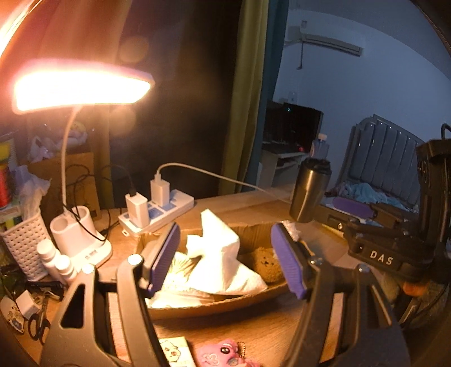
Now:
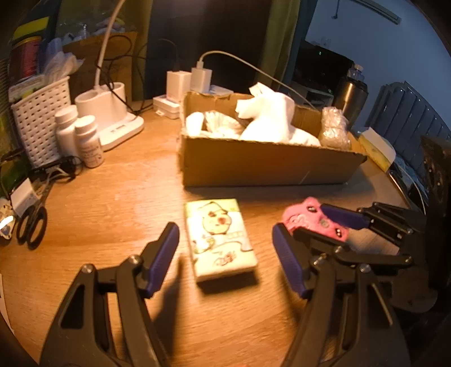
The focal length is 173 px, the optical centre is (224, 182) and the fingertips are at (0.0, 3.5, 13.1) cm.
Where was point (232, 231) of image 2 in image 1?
[181, 360]
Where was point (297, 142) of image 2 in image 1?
[233, 291]
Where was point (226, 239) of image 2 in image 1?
[177, 365]
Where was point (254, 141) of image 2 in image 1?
[190, 306]
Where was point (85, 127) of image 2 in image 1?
[64, 269]
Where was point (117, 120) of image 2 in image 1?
[89, 244]
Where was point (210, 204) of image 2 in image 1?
[165, 342]
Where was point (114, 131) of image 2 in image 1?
[88, 256]
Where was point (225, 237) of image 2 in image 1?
[176, 363]
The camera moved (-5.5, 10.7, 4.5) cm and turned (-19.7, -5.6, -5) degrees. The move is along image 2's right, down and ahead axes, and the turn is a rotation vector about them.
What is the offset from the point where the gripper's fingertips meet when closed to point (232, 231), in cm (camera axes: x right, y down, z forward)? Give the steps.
Match in image 1: (181, 360)
Lens distortion: too large to triangulate
Estimated depth ≈ 12.6 cm
Right of the camera ≈ 0.7 cm
Down from the camera ≈ 3.7 cm
Offset = (right, down, depth) - fingertips = (0.7, 3.7, 12.6) - (0.0, 3.5, 13.1) = (0.7, 0.2, -0.5) cm
Between the fingers? yes
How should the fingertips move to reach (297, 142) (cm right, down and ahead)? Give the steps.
Match in image 1: (233, 291)
Lens distortion: too large to triangulate
Estimated depth ≈ 17.3 cm
Right of the camera ≈ 8.0 cm
Down from the camera ≈ -4.3 cm
Offset = (right, down, depth) - fingertips = (8.0, -4.3, 17.3) - (0.0, 3.5, 13.1) = (8.0, -7.8, 4.2) cm
Between the fingers? no
